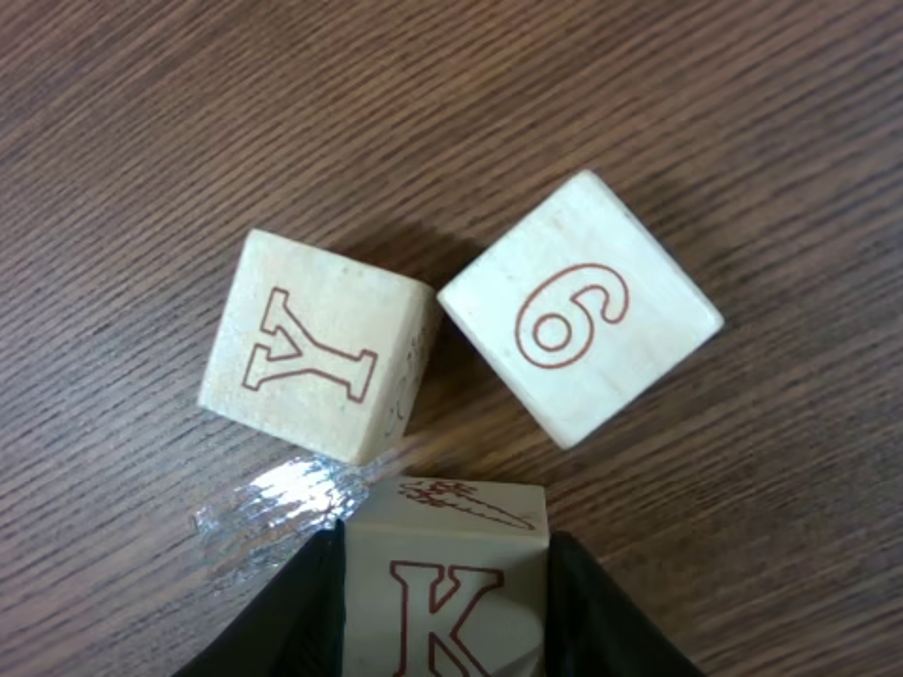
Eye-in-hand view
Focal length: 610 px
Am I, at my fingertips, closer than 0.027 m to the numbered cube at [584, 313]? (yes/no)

No

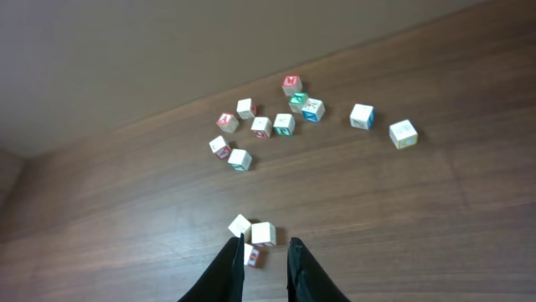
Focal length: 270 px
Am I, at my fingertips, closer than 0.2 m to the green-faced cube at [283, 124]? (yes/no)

No

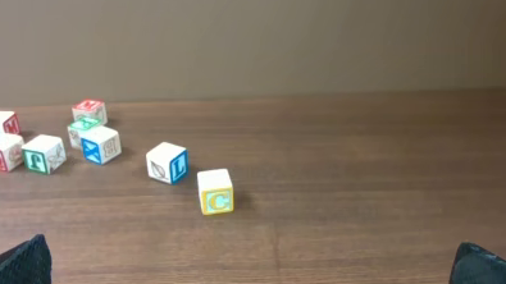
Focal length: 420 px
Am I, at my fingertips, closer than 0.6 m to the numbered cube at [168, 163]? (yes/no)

Yes

